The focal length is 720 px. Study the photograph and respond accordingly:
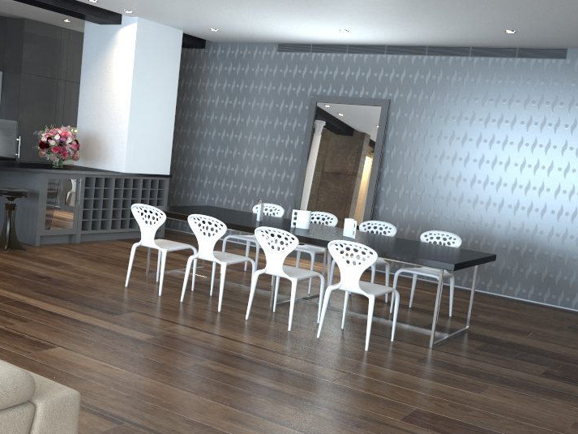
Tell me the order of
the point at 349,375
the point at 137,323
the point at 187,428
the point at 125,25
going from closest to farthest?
the point at 187,428, the point at 349,375, the point at 137,323, the point at 125,25

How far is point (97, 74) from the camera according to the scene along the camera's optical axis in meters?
9.87

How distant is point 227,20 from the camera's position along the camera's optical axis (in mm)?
9047

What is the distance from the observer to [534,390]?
507 cm

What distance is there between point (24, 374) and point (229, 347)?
121 inches

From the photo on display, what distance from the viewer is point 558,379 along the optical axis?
17.8ft

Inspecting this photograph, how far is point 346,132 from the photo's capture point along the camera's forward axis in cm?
988

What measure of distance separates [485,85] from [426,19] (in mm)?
1654

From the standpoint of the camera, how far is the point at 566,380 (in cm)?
542

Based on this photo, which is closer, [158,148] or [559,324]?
[559,324]

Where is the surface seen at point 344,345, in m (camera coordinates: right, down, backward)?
(0.44, 1.02, -5.67)

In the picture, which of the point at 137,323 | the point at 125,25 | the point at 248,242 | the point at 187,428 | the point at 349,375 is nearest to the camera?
the point at 187,428

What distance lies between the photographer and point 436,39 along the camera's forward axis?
880cm

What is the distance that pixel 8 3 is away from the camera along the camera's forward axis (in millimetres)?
9534

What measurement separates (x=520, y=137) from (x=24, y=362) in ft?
21.2

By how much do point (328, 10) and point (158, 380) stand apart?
485 centimetres

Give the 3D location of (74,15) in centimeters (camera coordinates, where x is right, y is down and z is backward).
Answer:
(-277, -260, -929)

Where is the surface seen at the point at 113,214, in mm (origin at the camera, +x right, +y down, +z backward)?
(-2415, -33, -9849)

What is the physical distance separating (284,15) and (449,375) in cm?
481

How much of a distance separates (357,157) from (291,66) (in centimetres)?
174

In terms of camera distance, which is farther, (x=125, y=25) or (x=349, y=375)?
(x=125, y=25)

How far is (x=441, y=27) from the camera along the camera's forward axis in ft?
26.4

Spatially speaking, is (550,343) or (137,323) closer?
(137,323)
